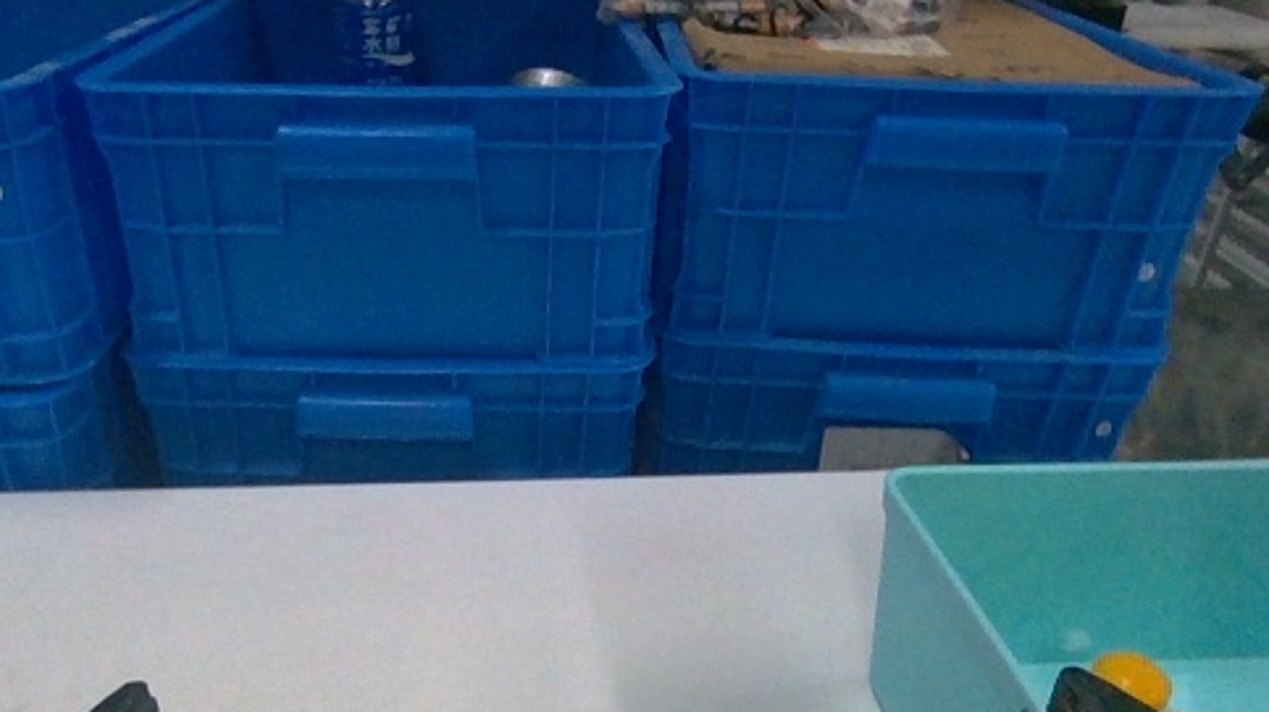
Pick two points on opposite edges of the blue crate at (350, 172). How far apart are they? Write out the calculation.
True size ≈ 28.6 cm
Edge pixels: (114, 172), (658, 172)
Size in pixels = 658 - 114 = 544 px
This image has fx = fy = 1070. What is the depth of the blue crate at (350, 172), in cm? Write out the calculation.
Depth = focal length × true size / size in pixels = 1070 × 28.6 / 544 = 56.3 cm
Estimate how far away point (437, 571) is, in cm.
52.6
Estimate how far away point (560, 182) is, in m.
0.56
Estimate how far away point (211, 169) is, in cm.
55.4
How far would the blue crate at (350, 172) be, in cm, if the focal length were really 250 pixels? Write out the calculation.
Depth = focal length × true size / size in pixels = 250 × 28.6 / 544 = 13.1 cm
